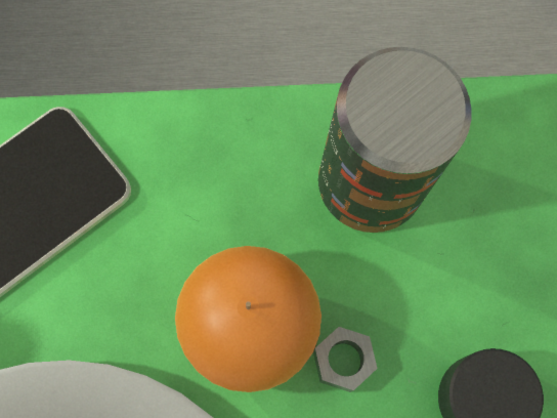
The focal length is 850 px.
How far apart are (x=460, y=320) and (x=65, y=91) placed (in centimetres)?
103.5

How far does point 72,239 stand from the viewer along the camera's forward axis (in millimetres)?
505

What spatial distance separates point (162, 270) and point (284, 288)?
0.332 feet

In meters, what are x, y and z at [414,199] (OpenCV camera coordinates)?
(0.073, -0.005, 0.457)

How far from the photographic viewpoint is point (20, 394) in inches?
18.44

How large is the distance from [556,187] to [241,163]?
197mm

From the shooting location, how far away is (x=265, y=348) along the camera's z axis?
42.9 centimetres

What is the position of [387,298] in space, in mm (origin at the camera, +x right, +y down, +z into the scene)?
(65, 54, 508)

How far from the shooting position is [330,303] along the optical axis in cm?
50.6

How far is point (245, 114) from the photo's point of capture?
1.764ft

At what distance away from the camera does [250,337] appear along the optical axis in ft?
1.40

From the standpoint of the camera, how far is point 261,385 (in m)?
0.45

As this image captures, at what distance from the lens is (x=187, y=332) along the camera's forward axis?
0.44m

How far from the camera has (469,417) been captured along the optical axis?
0.46 metres

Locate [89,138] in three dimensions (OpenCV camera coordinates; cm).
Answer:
(-11.6, -4.3, 52.1)
